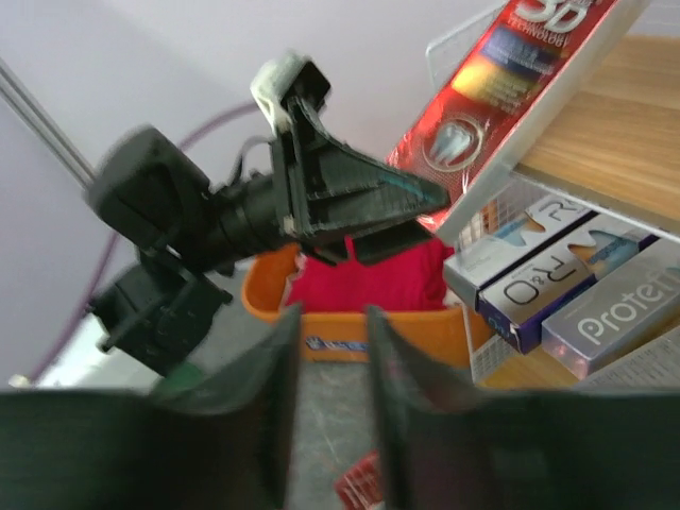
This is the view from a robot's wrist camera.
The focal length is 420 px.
- Give me the depth of the point at [193, 39]. Roughly is fine. Spell it out.
- six hundred ten millimetres
- please estimate depth for the point at [393, 94]
Roughly is fine. Spell it out.
- six hundred seven millimetres
- What depth does the camera see the point at [675, 367] at? Roughly is fine. Spell it out.
- two hundred seventy-two millimetres
- Could you estimate how far the point at [260, 322] is from the camera? Roughly is fine. Spell it out.
- eight hundred thirty-one millimetres
- How far away from the viewer does the point at [113, 219] sit? Roughly is fine. Spell it out.
- two hundred fifty-eight millimetres
